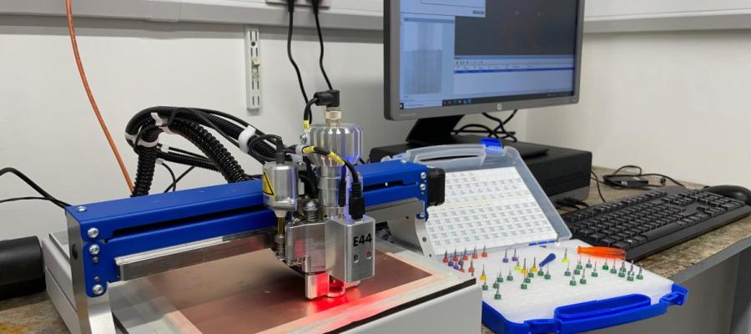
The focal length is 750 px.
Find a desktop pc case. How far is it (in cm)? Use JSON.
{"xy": [541, 164], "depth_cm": 138.6}
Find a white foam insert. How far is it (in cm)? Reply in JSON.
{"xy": [557, 283], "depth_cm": 95.4}
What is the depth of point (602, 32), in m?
1.83
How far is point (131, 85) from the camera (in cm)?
123.5
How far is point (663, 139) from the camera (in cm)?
176.2
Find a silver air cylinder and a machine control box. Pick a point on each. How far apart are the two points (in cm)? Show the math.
Silver air cylinder: at (330, 167), depth ≈ 76.0 cm
Machine control box: at (350, 248), depth ≈ 75.7 cm
Offset across the image ≈ 8.4 cm
Depth offset = 76.0 - 75.7 = 0.3 cm
Straight-line distance = sqrt(offset across the image^2 + depth offset^2) = sqrt(8.4^2 + 0.3^2) = 8.4 cm
